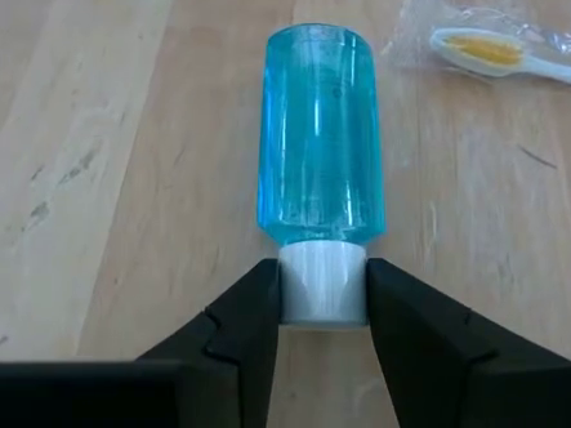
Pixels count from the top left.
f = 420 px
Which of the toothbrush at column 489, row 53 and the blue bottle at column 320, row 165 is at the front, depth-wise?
That's the blue bottle.
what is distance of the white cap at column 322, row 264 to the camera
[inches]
Estimated at 3.9 in.
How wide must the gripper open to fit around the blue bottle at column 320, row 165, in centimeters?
3.2 cm or so.
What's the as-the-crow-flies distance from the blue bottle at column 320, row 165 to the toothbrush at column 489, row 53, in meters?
0.081 m
